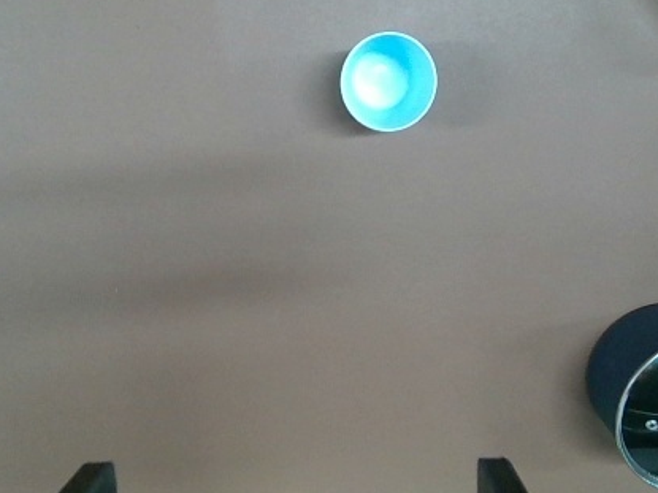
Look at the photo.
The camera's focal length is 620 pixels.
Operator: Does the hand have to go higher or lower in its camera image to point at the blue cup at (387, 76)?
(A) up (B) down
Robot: (A) up
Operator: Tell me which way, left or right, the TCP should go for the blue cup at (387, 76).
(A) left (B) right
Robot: (B) right
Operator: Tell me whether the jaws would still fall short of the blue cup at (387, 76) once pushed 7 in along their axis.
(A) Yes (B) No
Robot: (A) Yes
